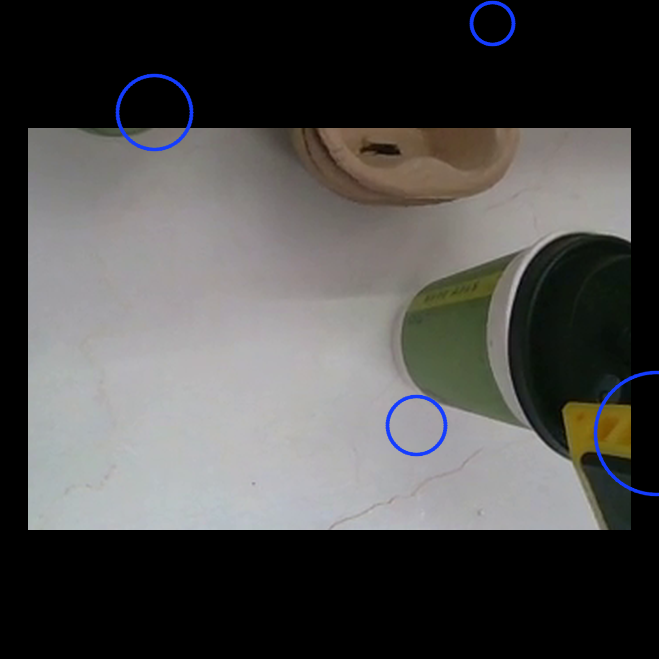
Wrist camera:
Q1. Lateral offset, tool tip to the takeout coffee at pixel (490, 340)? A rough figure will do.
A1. 5 cm right.

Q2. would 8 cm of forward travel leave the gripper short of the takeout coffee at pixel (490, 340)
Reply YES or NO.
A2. YES.

